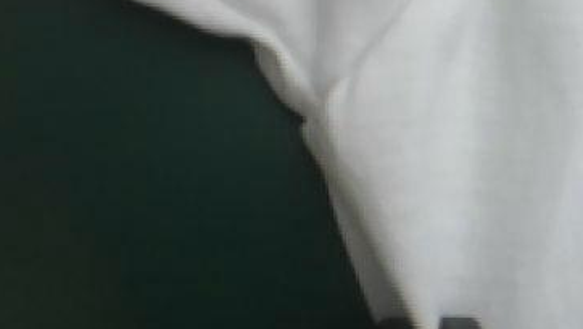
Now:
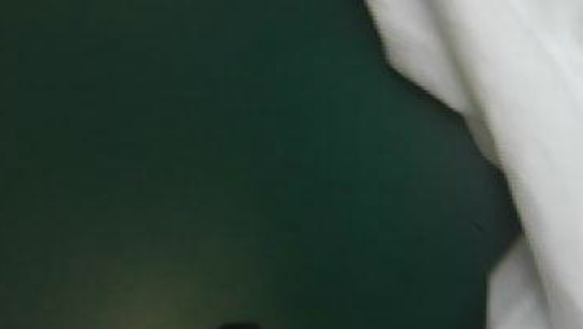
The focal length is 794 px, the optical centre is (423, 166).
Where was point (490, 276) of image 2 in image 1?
out of view
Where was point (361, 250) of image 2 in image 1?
out of view
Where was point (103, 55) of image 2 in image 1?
out of view
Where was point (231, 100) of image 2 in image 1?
out of view
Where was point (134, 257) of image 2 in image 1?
out of view
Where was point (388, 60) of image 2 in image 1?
out of view
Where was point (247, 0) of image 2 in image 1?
out of view
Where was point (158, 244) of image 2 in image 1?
out of view
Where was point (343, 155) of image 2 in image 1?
out of view
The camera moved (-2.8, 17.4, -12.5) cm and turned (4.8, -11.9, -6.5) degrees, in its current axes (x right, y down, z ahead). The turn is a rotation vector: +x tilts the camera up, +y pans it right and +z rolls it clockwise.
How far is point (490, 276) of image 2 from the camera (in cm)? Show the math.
Same point in image 1: out of view, so can't triangulate
Depth ≈ 23.4 cm
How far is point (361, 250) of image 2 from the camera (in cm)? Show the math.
Same point in image 1: out of view, so can't triangulate
Depth ≈ 23.6 cm
